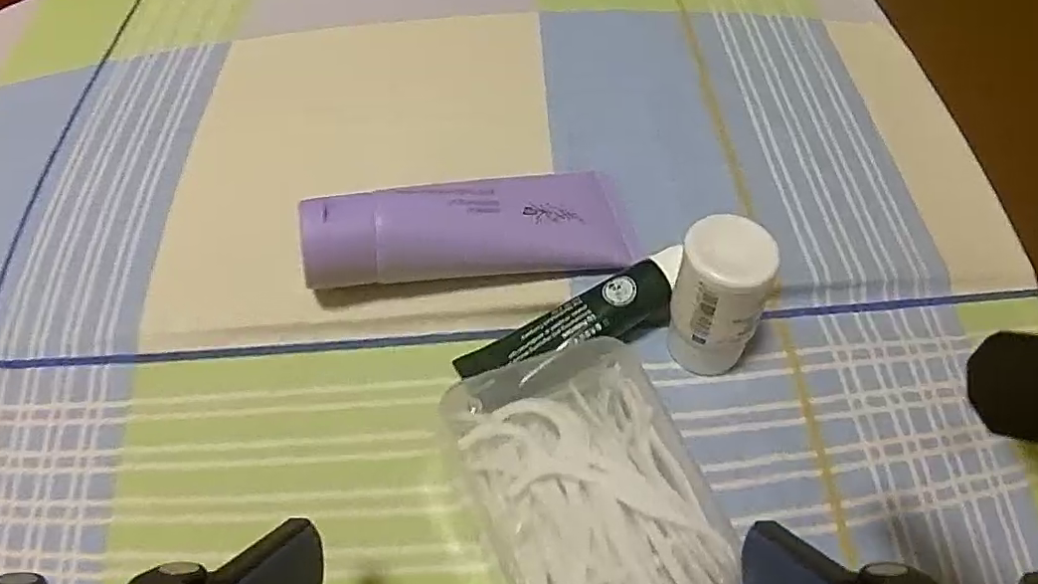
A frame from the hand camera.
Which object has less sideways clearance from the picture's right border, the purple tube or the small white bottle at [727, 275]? The small white bottle
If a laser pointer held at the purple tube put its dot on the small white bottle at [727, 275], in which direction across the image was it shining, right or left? Right
